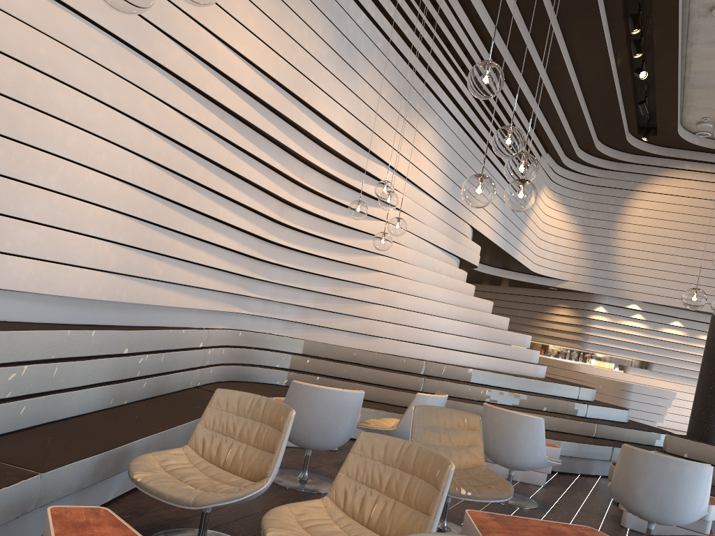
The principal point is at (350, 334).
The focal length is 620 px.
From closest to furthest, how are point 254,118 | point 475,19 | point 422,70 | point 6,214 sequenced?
point 6,214
point 254,118
point 422,70
point 475,19

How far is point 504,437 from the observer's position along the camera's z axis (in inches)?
195

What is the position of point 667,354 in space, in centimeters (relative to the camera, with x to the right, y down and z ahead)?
(726, 47, 1411)

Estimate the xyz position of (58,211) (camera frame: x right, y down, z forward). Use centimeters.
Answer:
(-153, -64, 323)

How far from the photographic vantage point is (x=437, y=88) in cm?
713

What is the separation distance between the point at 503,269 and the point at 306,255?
8.46 metres

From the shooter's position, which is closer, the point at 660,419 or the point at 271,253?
the point at 271,253

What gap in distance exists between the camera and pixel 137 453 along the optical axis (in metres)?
3.46

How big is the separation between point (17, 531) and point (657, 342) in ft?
46.5

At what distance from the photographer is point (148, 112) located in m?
3.66

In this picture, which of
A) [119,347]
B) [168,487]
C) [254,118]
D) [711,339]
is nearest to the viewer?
[168,487]

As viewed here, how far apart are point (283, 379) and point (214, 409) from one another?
10.9 feet

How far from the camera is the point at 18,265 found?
10.1 ft

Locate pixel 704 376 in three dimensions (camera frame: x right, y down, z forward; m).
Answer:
(3.40, 0.40, 5.90)

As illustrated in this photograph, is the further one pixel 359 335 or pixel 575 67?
pixel 575 67

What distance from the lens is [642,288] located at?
13.3 metres

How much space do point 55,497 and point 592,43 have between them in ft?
30.4

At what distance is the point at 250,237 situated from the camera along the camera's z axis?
541 centimetres

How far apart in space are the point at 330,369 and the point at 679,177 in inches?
405

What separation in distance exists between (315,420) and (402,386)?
276 cm

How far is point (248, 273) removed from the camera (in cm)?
570

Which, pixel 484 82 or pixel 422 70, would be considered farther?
pixel 422 70

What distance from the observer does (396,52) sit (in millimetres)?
6115
